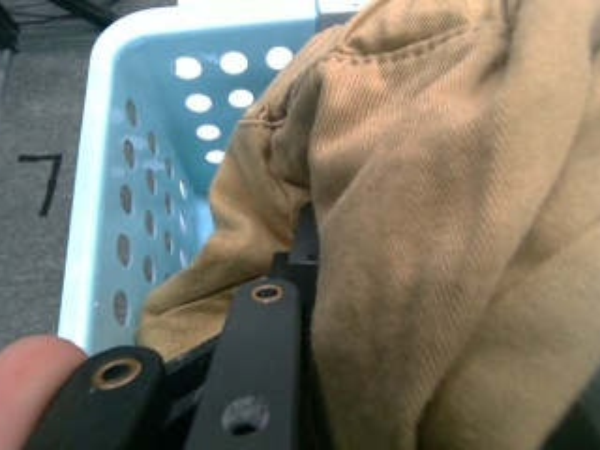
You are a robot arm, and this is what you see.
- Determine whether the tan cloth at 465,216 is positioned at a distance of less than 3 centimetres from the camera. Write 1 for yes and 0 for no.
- 0
